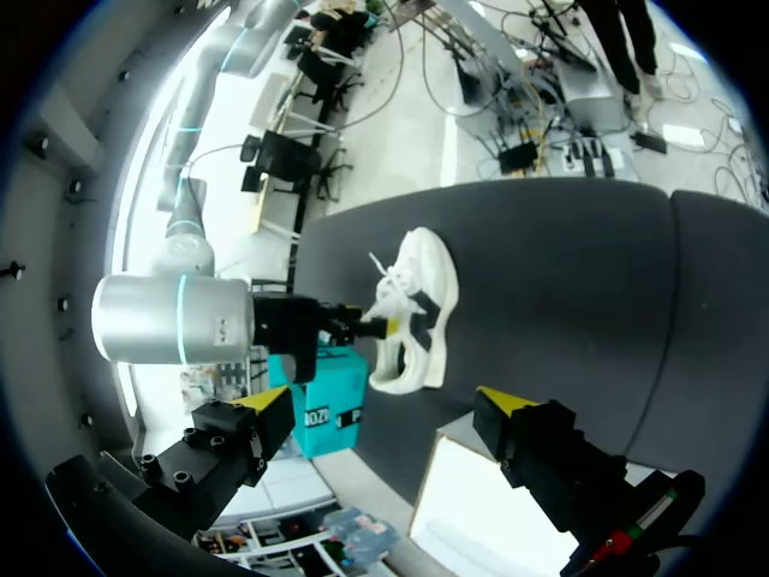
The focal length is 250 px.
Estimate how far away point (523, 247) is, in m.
0.326
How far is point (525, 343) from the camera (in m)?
0.317
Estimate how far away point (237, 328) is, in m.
0.220
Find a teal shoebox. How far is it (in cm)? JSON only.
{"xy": [329, 403], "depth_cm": 55.8}
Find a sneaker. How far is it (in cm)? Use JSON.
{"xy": [417, 291], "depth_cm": 39.6}
